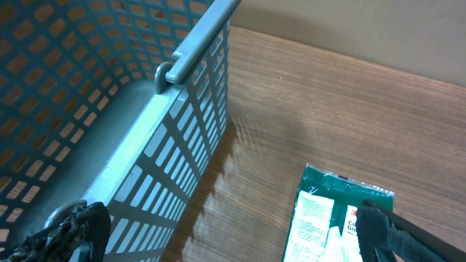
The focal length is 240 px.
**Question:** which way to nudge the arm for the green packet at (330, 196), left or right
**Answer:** Looks like right.

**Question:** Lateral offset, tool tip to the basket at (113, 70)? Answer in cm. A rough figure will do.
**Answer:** 22 cm to the left, approximately.

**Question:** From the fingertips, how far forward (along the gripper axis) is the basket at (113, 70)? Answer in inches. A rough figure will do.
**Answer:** 15 in more.

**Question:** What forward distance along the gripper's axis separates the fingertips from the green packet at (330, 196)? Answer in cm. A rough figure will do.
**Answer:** 21 cm or so.

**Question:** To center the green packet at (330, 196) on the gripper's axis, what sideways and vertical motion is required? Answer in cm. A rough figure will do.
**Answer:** Move the gripper 15 cm to the right and 17 cm down.

